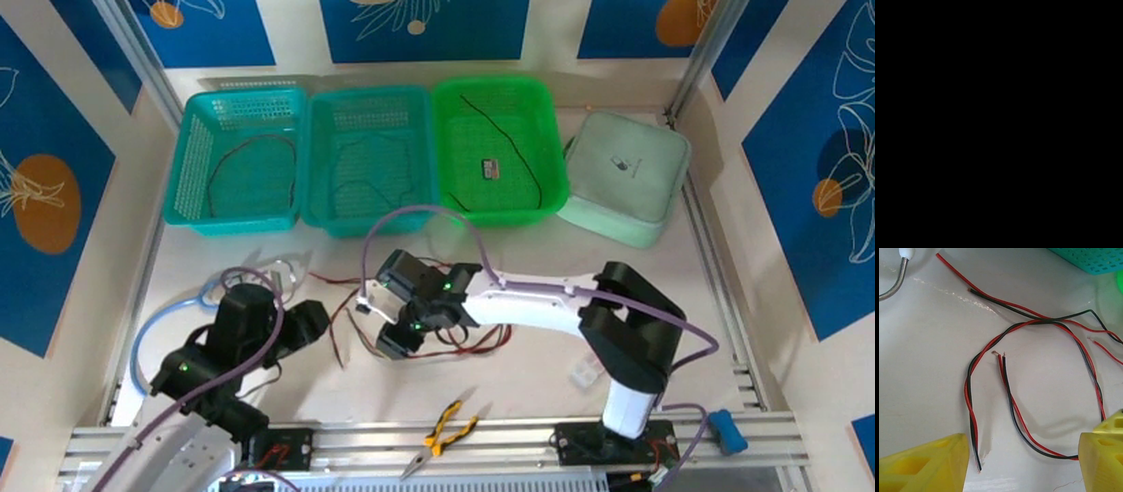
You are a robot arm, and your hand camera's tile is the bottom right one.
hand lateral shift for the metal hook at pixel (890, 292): Left: 10.9 cm
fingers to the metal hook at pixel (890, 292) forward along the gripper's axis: 10.6 cm
